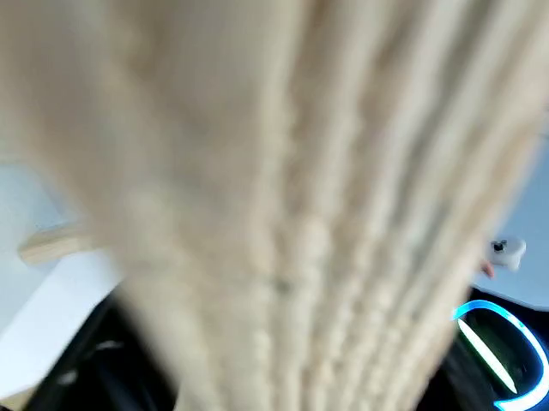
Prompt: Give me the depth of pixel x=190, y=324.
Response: around 69 millimeters

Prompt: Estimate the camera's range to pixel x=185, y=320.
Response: around 69 millimeters

